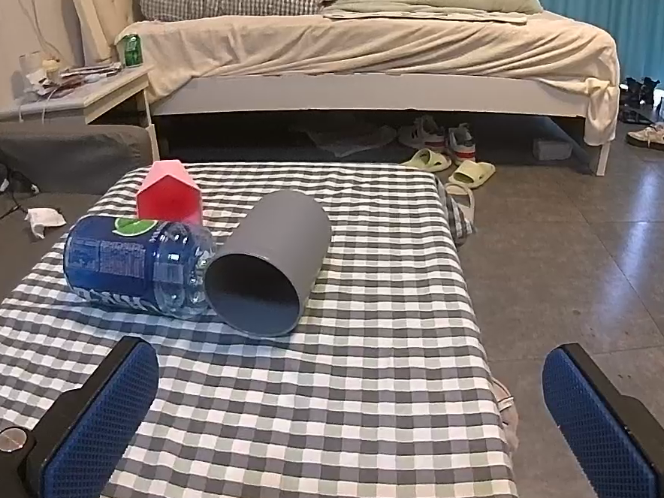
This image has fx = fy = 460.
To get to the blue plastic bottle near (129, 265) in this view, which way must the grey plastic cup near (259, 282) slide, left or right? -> Left.
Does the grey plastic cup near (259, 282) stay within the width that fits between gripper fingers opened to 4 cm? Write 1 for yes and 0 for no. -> 0
